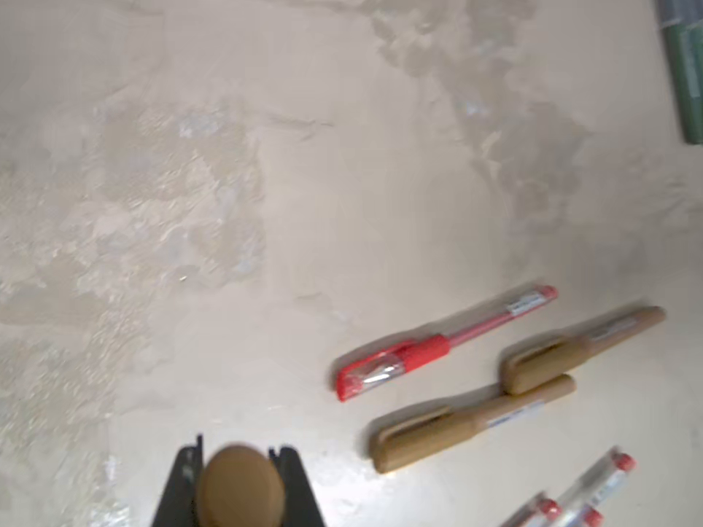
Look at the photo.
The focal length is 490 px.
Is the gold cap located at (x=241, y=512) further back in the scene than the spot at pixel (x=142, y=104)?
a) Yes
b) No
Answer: b) No
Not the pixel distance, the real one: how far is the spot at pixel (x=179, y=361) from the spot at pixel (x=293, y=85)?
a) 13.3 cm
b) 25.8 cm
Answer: a) 13.3 cm
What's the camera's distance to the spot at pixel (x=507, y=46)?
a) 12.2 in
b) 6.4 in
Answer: a) 12.2 in
